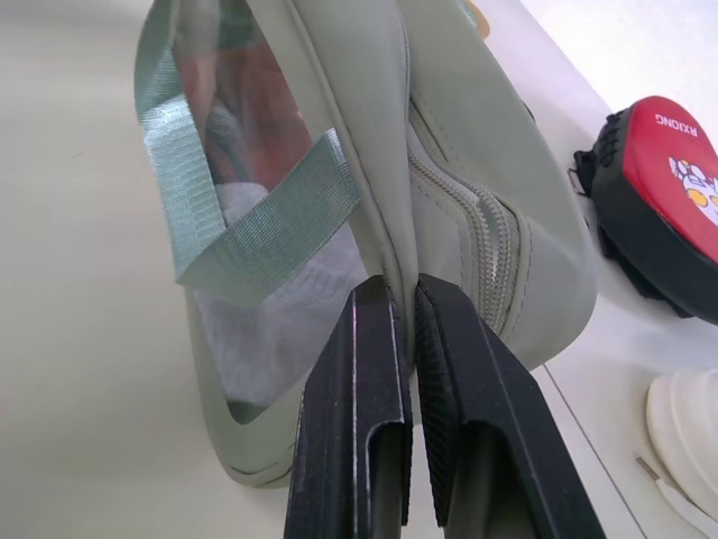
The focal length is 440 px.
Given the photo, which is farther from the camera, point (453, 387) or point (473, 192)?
point (473, 192)

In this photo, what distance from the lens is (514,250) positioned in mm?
108

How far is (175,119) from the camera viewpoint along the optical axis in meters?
0.173

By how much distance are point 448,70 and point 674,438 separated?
0.925 feet

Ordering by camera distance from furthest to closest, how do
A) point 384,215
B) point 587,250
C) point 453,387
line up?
point 587,250 → point 384,215 → point 453,387

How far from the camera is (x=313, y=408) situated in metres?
0.063

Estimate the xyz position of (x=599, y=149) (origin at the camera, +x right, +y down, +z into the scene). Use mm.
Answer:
(257, -124, 457)

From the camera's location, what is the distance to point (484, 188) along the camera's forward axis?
0.391 feet

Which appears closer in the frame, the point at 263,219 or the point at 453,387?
the point at 453,387

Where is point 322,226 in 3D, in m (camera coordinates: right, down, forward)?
(-0.007, -0.011, 0.109)

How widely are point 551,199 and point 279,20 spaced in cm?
8.8

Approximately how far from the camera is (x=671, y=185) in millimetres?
383

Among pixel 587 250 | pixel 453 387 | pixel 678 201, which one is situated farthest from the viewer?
pixel 678 201

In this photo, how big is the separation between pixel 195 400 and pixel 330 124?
150mm

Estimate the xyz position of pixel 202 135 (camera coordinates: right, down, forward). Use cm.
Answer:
(-6.2, -5.5, 18.1)

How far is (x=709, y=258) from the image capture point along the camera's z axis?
1.110 ft

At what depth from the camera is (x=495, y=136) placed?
0.135 metres

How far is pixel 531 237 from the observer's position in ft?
0.364

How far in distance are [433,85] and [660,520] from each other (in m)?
0.306

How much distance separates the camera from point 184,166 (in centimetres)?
16.6

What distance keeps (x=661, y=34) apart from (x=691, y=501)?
0.684 metres

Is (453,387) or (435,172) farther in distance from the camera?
(435,172)
